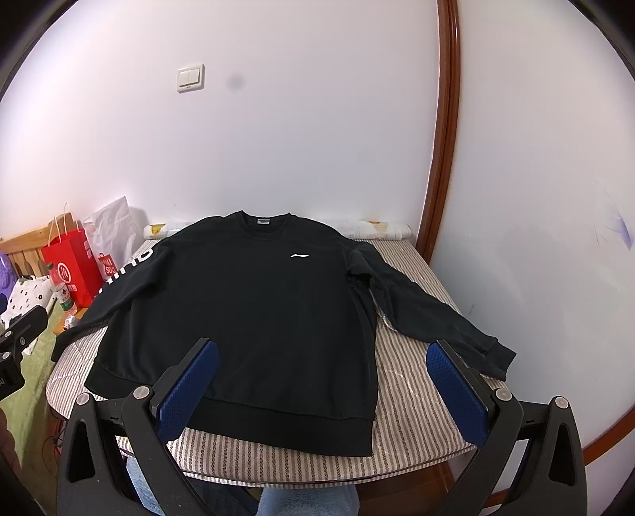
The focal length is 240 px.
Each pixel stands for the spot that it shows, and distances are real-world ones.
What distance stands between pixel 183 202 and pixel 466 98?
0.957 metres

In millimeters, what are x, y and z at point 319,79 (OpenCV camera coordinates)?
(-4, -549, 546)

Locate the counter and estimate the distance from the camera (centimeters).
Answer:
(401, 397), 33.0 centimeters

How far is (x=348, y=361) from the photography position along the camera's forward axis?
1.198 feet

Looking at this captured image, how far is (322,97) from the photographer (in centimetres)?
57.8

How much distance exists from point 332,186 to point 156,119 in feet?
2.074

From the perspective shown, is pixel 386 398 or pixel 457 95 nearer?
pixel 386 398

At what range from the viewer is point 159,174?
0.635 m

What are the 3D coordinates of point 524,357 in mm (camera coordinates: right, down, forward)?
(468, 197, 395)

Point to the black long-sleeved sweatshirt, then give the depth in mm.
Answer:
(246, 302), 477 mm

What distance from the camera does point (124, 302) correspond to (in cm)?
40.3

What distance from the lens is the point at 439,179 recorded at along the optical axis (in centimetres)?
69.8

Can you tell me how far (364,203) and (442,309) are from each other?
435 millimetres

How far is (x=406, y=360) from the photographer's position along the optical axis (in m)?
0.389

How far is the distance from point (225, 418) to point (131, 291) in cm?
36.1

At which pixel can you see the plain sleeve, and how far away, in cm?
[433,314], 47.3 cm

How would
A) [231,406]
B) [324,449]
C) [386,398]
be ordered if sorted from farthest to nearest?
1. [386,398]
2. [231,406]
3. [324,449]

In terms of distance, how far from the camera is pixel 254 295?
1.627 ft

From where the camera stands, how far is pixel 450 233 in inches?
27.84

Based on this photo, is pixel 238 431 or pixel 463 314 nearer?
pixel 238 431
